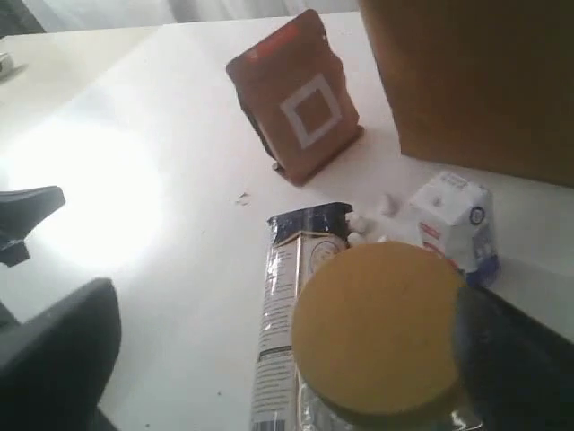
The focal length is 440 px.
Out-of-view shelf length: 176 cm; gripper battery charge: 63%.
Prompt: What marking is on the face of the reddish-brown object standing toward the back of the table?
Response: It has a pale square outline on it.

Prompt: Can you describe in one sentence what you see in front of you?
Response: A white table holds something with a round tan top, silvery packets with dark printing, a small white and blue carton, a reddish-brown object with a pale square outline, and a large brown object at the upper right, with dark gripper parts at the bottom edges.

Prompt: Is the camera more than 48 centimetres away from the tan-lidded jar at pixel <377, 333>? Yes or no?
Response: No.

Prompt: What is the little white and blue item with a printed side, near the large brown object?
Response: A small carton

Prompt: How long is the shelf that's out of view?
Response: 176 cm

